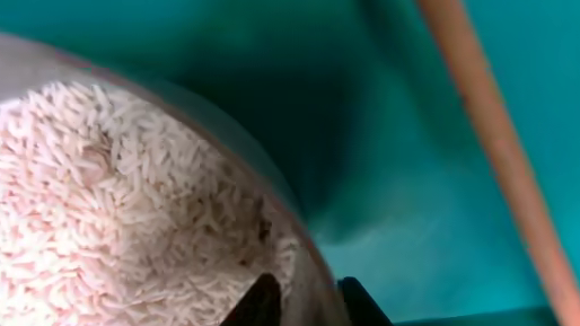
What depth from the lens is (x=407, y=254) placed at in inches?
4.39

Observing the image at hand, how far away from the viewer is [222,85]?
96 mm

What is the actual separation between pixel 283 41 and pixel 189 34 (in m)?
0.02

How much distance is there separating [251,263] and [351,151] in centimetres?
4.0

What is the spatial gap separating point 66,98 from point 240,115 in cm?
4.1

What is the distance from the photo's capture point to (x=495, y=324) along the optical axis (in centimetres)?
11.6

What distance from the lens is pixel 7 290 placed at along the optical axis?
95mm

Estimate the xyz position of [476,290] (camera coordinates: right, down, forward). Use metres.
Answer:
(0.060, 0.041, 0.115)

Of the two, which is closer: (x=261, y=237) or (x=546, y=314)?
(x=261, y=237)

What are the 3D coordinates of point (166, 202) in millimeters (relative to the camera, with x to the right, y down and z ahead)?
(-30, 10, 92)

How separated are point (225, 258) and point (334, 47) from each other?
0.197 feet

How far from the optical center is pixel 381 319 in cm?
6.8

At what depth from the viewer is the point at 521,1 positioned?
86 mm

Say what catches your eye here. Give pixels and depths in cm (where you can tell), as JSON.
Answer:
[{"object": "chopstick", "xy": [500, 151]}, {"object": "bowl", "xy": [219, 146], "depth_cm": 8.8}]

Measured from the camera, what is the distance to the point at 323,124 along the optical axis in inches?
3.89

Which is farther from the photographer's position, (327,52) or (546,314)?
(546,314)

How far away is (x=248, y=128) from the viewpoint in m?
0.10
